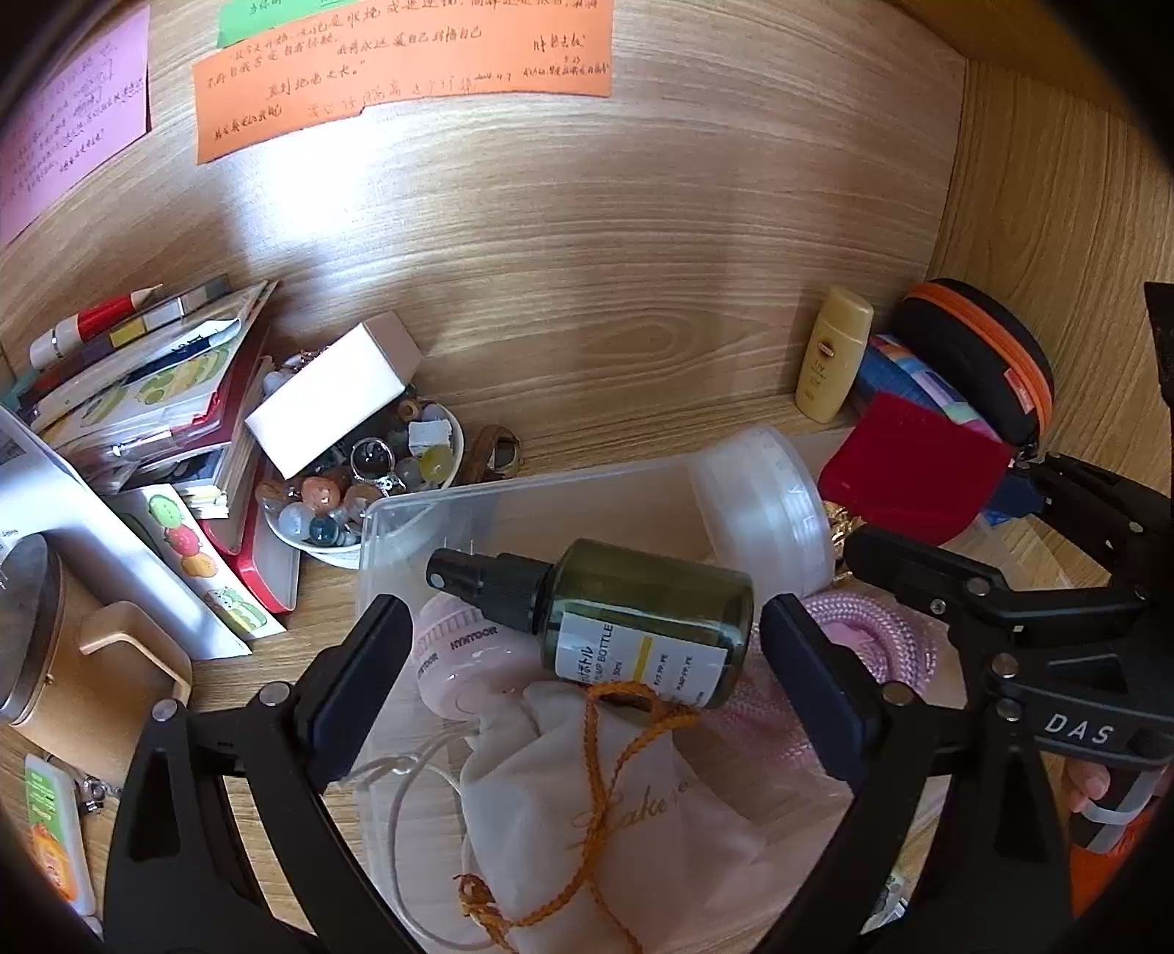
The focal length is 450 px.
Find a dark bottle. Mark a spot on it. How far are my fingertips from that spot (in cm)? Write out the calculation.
Where the fingertips would meet: pixel (585, 591), depth ≈ 13.1 cm
Dark bottle: pixel (613, 614), depth ≈ 10.7 cm
Forward = object depth - fingertip depth = 10.7 - 13.1 = -2.4 cm
Right of the fingertips ≈ 0.7 cm
Down from the fingertips ≈ 0.0 cm
Total distance = √(forward² + right² + down²) = √((-2.4)² + 0.7² + 0.0²) = 2.5 cm
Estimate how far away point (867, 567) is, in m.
0.119
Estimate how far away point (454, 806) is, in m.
0.138
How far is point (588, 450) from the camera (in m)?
0.293
